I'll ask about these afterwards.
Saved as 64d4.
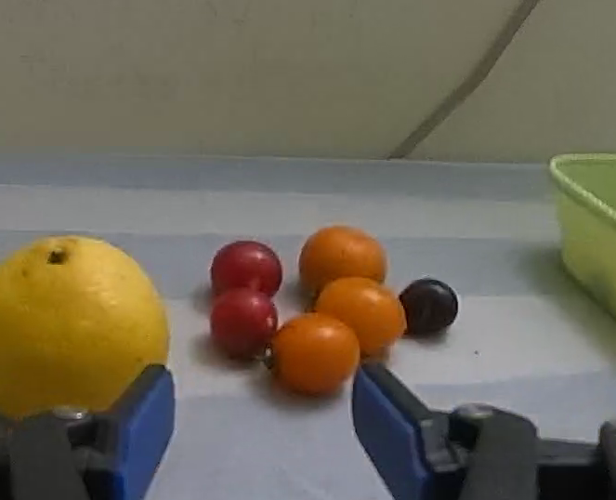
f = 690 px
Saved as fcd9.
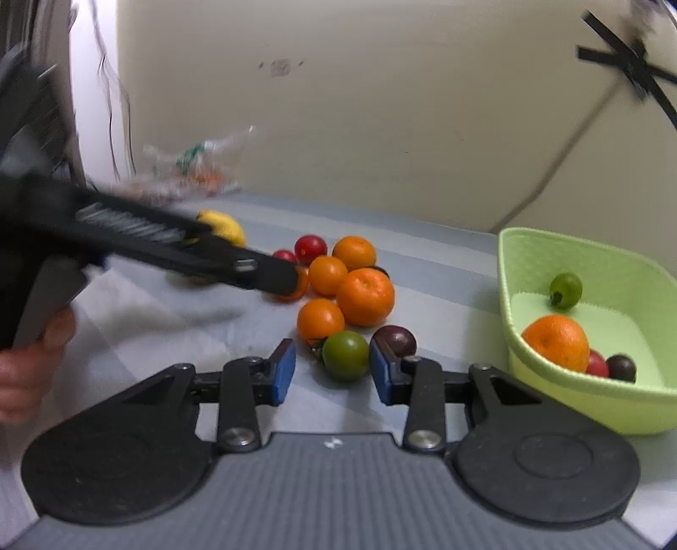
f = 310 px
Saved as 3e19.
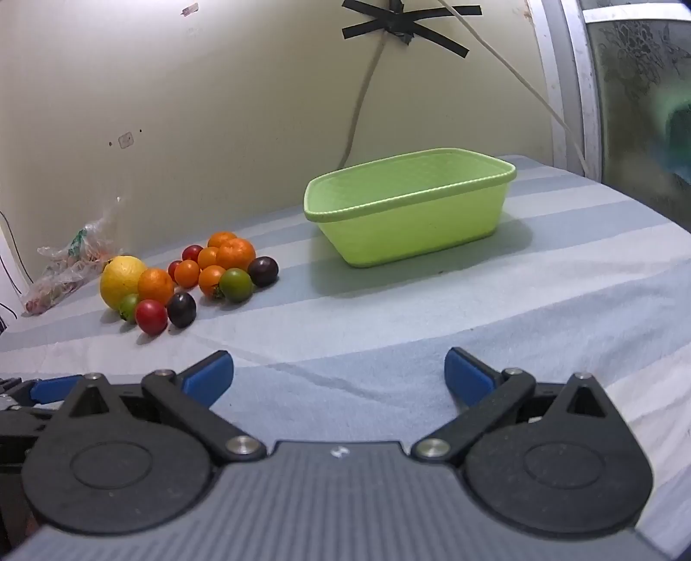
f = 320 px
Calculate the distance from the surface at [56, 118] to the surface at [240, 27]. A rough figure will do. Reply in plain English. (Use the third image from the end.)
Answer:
~0.14 m
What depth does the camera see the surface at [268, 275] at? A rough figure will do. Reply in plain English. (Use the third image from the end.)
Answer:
Maybe 0.29 m.
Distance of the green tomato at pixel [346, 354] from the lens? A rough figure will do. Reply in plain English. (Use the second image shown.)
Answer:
That's 0.17 m.
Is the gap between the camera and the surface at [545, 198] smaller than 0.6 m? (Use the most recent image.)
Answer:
yes
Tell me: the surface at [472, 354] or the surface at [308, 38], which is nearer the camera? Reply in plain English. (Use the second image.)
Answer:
The surface at [472, 354] sits closer.
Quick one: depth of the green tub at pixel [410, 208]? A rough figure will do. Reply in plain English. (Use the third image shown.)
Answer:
Looks like 0.22 m.
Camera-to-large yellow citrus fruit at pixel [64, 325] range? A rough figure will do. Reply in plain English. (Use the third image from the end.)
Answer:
0.20 m.
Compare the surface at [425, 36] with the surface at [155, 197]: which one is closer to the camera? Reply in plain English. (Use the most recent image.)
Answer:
The surface at [425, 36] is the nearer one.
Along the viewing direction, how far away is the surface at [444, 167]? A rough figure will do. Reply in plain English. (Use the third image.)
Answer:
0.34 m, roughly.
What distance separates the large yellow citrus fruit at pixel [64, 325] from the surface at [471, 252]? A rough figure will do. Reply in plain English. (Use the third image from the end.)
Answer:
Around 0.25 m, point to point.
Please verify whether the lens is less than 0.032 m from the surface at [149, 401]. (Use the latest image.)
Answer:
no
